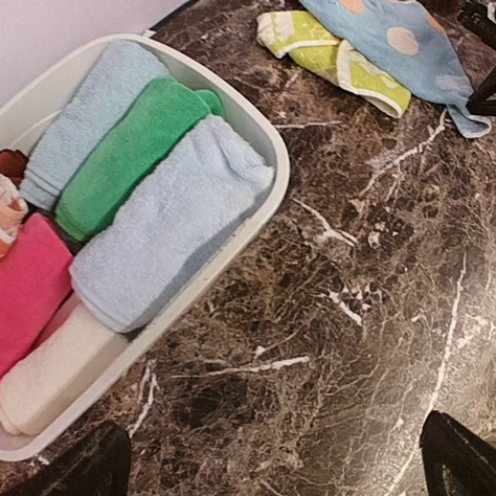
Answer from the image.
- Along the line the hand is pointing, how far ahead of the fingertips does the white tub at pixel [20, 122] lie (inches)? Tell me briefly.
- Close to 10.1 in.
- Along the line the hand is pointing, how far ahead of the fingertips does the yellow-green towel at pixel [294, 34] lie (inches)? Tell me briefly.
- Close to 14.9 in.
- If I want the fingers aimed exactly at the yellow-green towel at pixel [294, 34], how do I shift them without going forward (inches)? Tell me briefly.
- Correction is 1.0 in to the right and 6.8 in up.
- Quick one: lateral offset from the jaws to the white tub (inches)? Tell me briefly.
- Approximately 10.2 in to the left.
